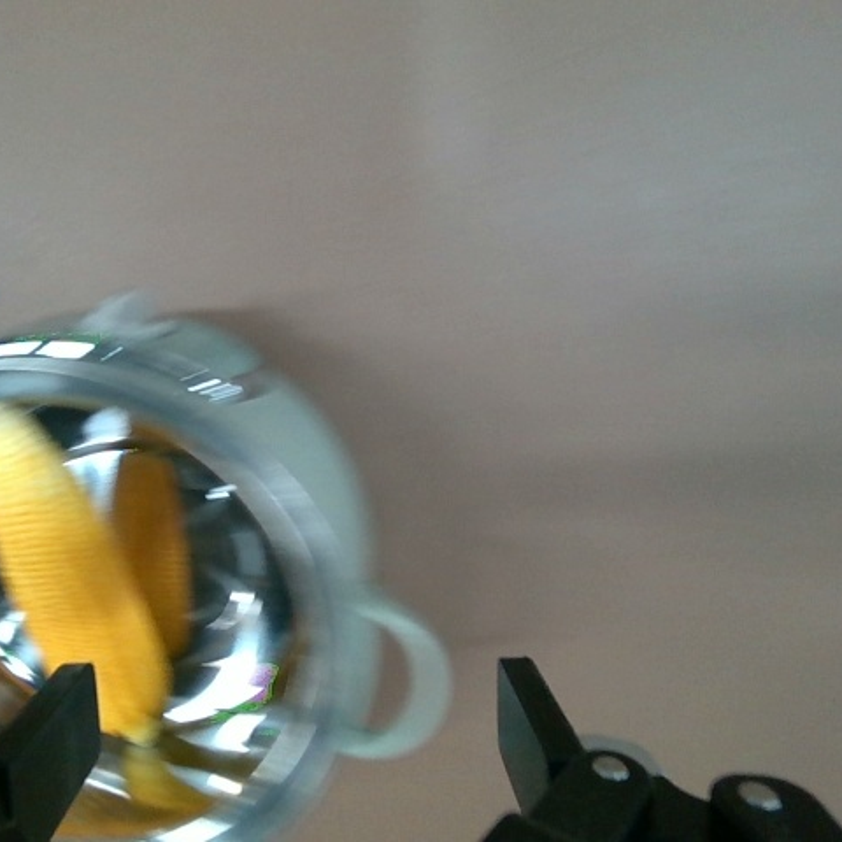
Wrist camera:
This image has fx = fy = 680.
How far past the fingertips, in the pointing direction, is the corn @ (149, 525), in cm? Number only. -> 14.2
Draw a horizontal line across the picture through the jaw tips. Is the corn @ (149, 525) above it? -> yes
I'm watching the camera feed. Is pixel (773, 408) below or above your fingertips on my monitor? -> above
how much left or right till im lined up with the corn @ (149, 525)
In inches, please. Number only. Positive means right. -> -3.0
